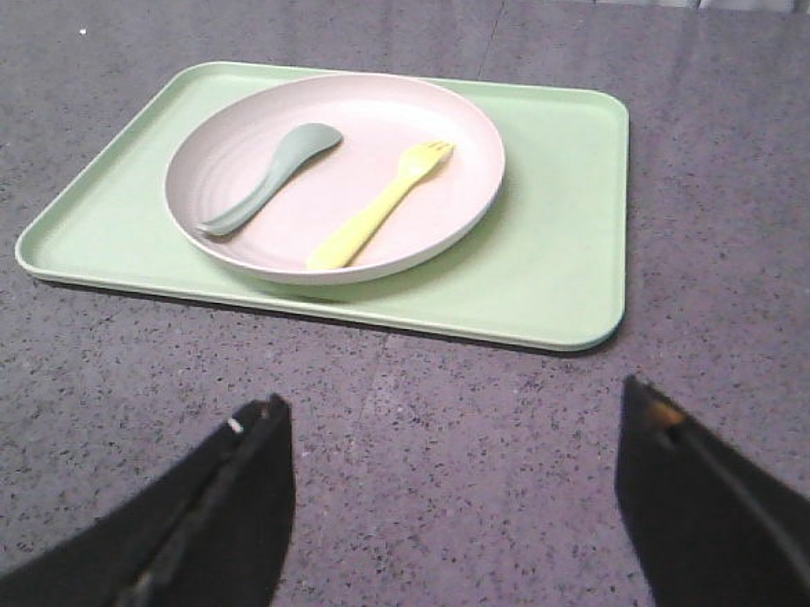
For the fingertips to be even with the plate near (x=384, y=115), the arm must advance 436 millimeters.
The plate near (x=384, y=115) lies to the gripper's left.
